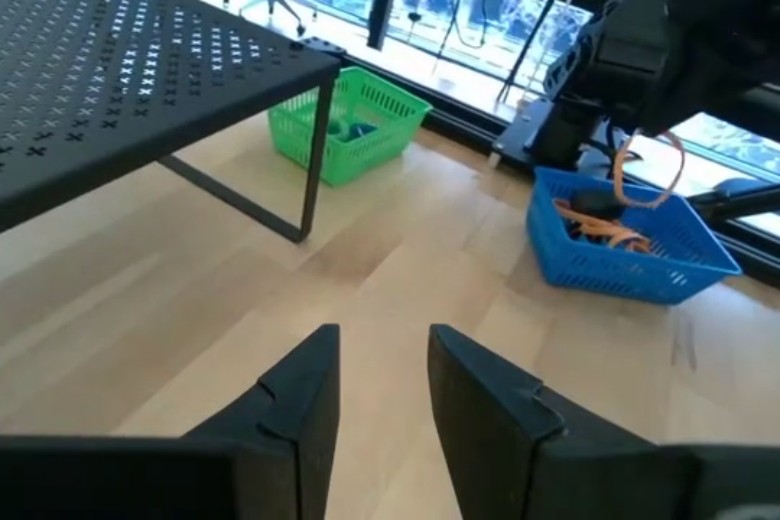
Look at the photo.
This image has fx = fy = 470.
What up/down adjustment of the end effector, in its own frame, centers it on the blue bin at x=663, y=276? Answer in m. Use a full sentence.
The up/down move of the end effector in its own frame that lines it up with the blue bin at x=663, y=276 is 0.085 meters down.

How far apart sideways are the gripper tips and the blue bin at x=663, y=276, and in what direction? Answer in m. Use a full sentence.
The lateral offset of the blue bin at x=663, y=276 from the gripper fingertips is 0.258 meters to the right.

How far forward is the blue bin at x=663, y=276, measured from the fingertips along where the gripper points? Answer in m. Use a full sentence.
The axial distance from the jaws to the blue bin at x=663, y=276 is 0.263 meters.

